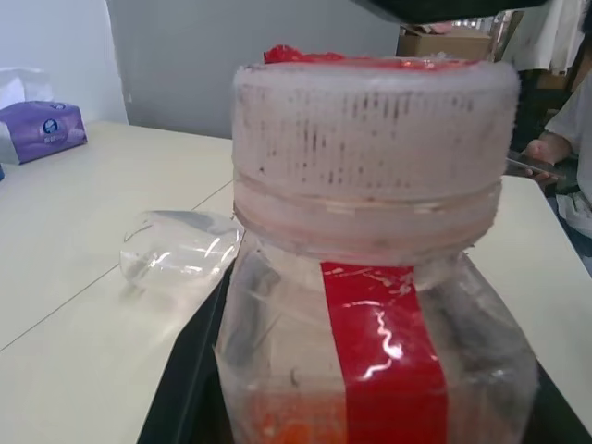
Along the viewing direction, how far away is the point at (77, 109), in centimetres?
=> Approximately 59.3 centimetres.
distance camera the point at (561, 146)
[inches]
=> Its depth is about 36.0 inches.
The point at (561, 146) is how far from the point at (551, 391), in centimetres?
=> 107.7 centimetres
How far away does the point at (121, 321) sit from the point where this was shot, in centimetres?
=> 26.1 centimetres or so.
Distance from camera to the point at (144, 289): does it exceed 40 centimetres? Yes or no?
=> No
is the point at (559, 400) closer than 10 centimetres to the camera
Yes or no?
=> Yes
